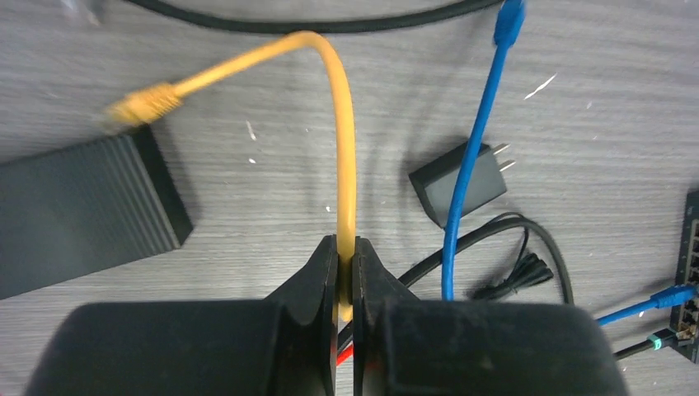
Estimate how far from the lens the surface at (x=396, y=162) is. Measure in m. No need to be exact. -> 0.23 m.
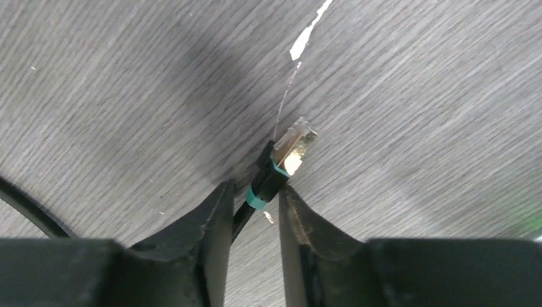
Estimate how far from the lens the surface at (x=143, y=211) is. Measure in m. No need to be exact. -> 0.16 m.
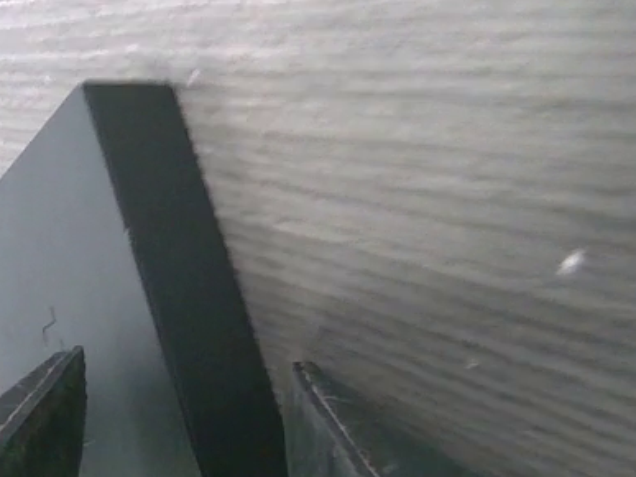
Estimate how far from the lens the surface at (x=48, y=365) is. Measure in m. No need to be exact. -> 0.13 m.
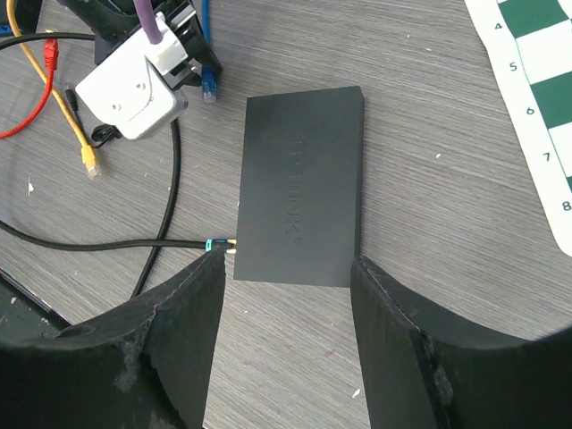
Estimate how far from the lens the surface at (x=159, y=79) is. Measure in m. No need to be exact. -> 0.22 m.
